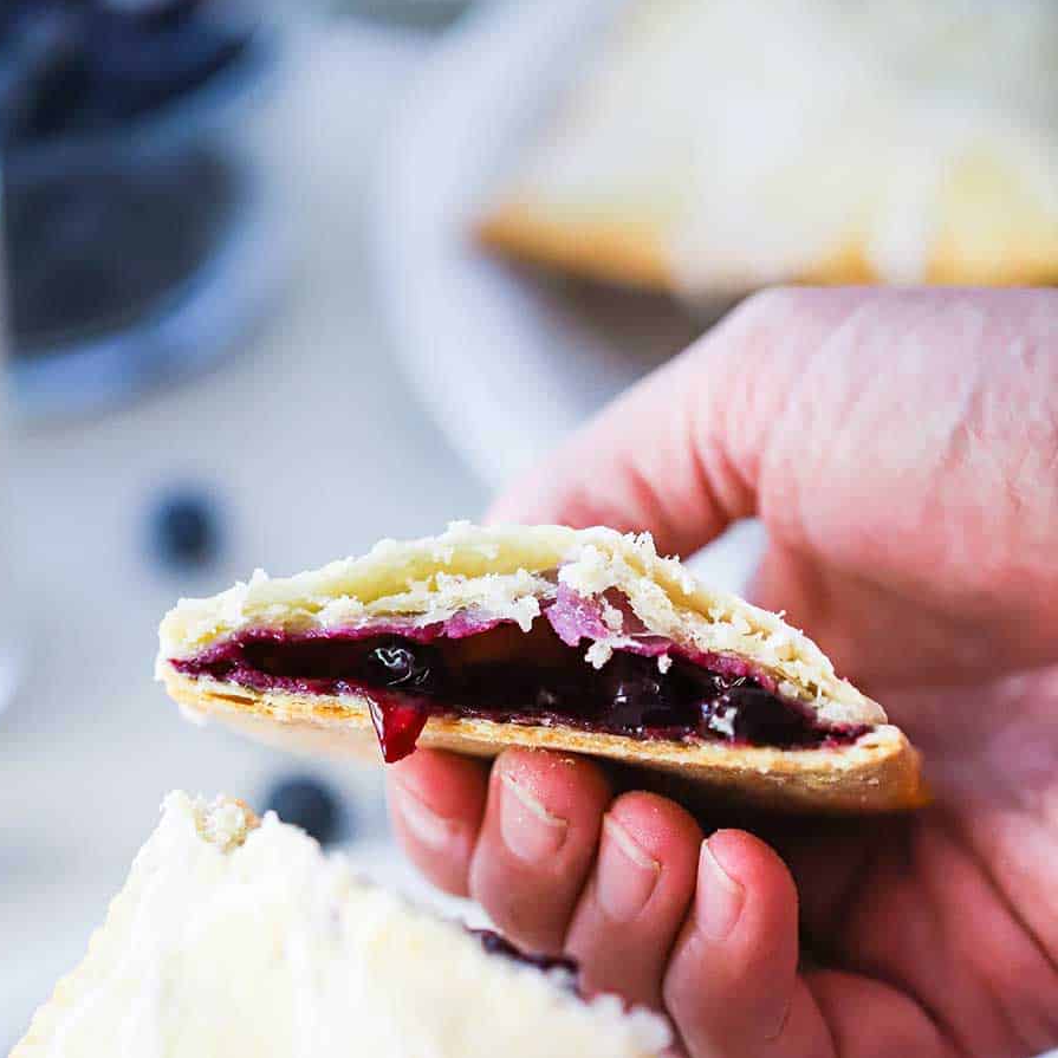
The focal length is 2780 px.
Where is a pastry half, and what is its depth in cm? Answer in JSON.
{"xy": [540, 667], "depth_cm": 37.1}
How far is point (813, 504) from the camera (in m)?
0.431
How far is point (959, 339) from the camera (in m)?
0.420
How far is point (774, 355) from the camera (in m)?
0.426
